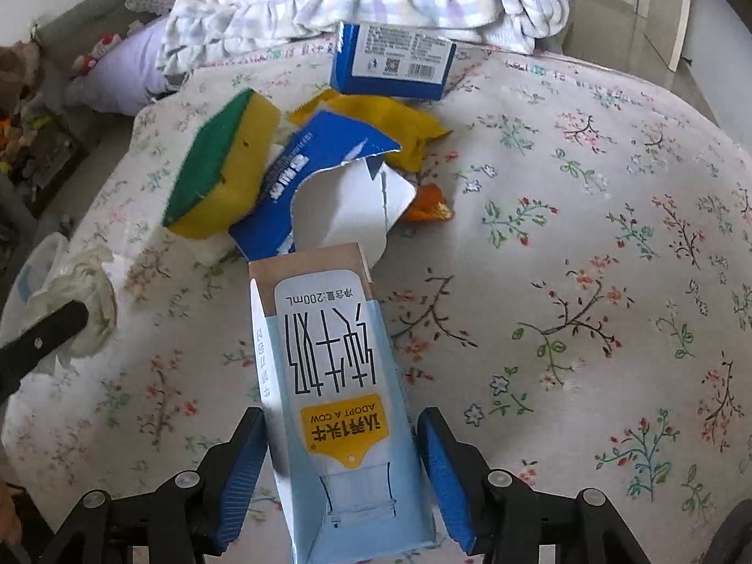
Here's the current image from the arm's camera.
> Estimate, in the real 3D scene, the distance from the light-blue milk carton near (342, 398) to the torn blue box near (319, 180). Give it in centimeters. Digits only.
9.9
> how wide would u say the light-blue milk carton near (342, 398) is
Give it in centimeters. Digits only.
4.7
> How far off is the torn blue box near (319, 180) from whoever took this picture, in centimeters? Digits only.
14.4
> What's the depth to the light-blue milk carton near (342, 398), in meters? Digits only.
0.107
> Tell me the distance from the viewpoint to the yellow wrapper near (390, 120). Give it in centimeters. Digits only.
20.0
